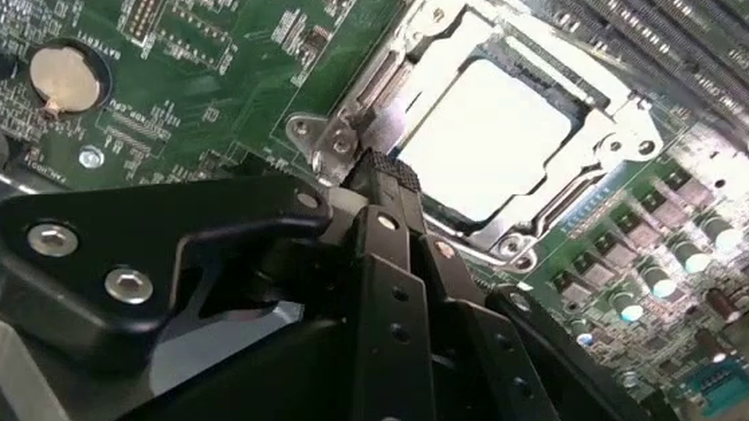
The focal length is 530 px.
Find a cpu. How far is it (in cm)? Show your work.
Location: (489, 136)
Endpoints: (440, 201), (531, 88)
Apparent size = sqrt((531 - 440)^2 + (201 - 88)^2) = 145 px
Actual size ≈ 4.4 cm
Depth = focal length * actual size / apparent size = 530 * 4.4 / 145 = 16.1 cm
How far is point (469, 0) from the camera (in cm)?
14.3
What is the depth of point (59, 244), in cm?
7.3
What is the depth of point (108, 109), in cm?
16.7
